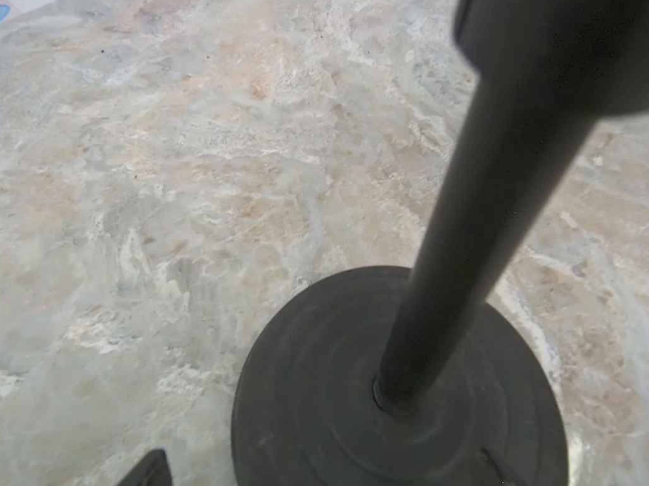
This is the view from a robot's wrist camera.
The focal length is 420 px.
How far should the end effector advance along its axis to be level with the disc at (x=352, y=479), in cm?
2.0 cm.
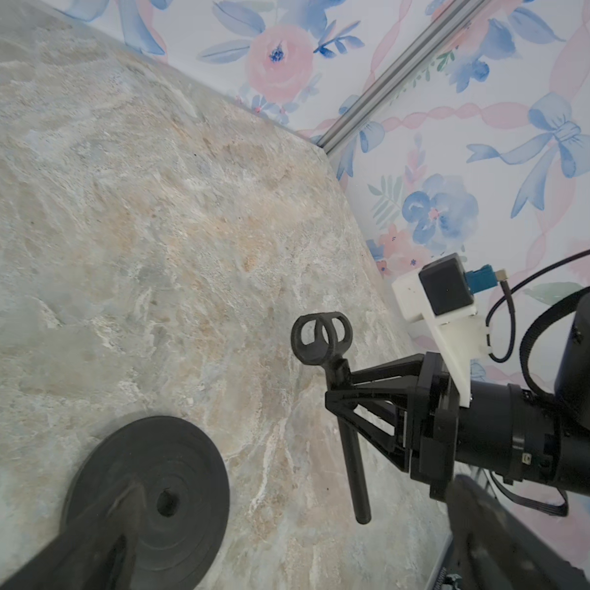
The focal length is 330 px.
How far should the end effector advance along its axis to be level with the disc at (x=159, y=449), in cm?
10.0 cm.
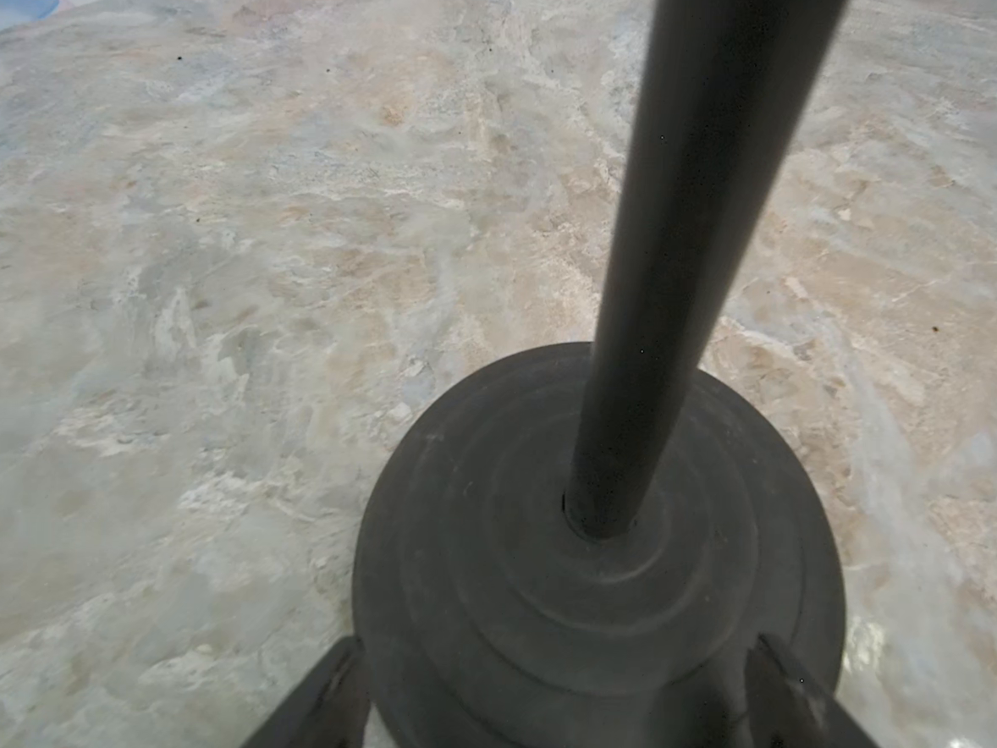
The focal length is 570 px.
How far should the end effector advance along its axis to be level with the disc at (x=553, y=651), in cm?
0.9 cm.
